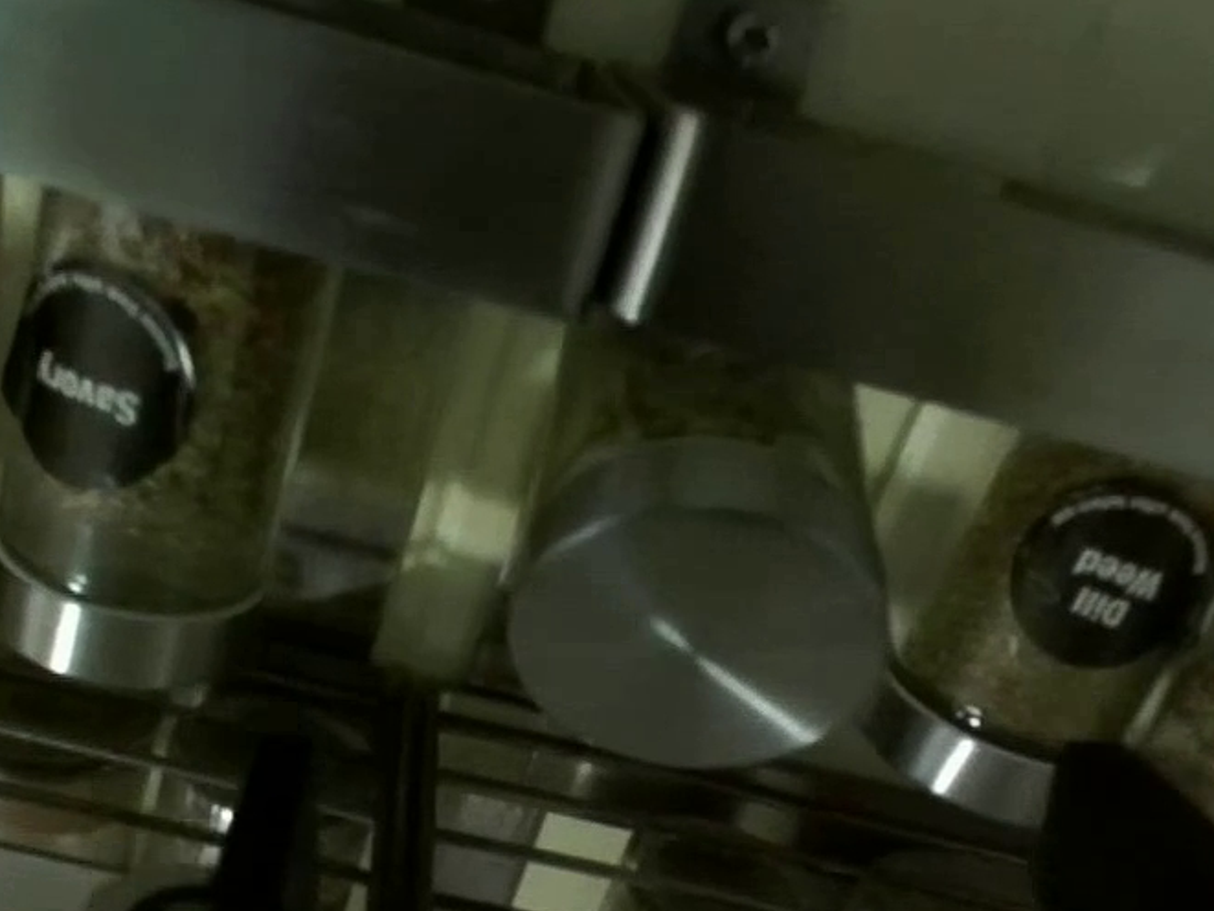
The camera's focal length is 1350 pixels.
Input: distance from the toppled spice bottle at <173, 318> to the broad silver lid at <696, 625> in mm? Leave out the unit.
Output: 78
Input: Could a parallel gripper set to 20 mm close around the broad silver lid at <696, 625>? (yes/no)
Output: No.
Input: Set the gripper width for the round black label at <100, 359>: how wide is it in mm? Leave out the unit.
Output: 27
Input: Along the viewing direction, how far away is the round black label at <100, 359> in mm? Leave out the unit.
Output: 178
